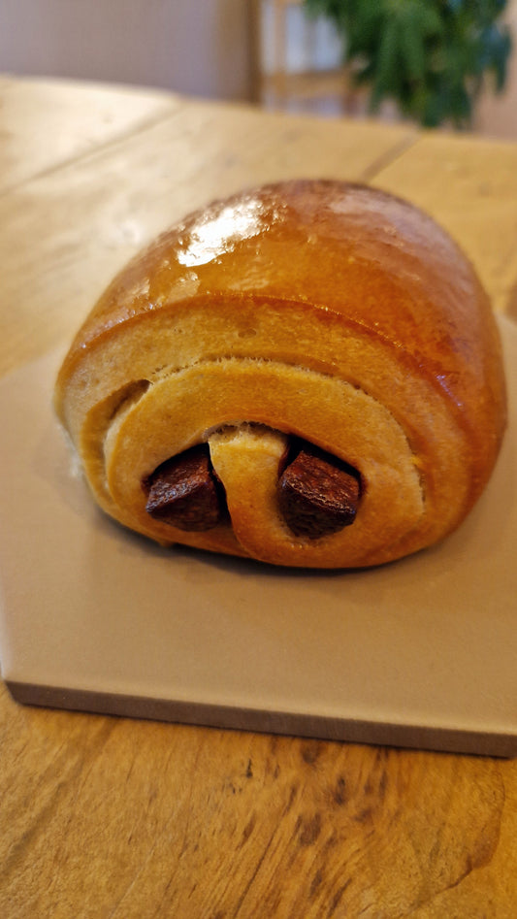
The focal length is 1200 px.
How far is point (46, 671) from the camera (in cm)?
22.0
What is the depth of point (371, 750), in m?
0.215
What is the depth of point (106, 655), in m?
0.224
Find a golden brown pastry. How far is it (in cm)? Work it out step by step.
Position in the image: (292, 382)
Endpoints: (59, 406), (498, 355)
Apparent span = √((498 - 59)² + (406 - 355)²) = 442 px
Physical span ≈ 8.3 cm
Distance from the camera = focal length × physical span / apparent span = 1200 × 8.3 / 442 = 22.5 cm
